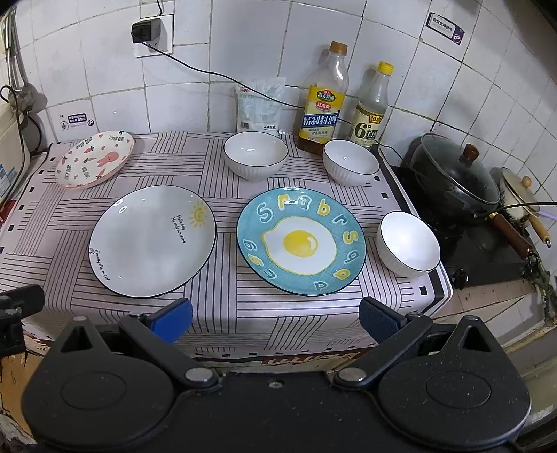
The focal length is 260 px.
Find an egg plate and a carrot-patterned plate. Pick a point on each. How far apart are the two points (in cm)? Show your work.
Egg plate: pixel (298, 238), depth ≈ 41.0 cm
Carrot-patterned plate: pixel (95, 159), depth ≈ 47.0 cm
Difference in the image plane ≈ 48.2 cm
Depth difference = 47.0 - 41.0 = 6.0 cm
Straight-line distance = sqrt(difference in the image plane^2 + depth difference^2) = sqrt(48.2^2 + 6.0^2) = 48.6 cm
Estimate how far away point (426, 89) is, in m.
0.501
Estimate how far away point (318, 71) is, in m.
0.446
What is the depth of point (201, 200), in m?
0.396
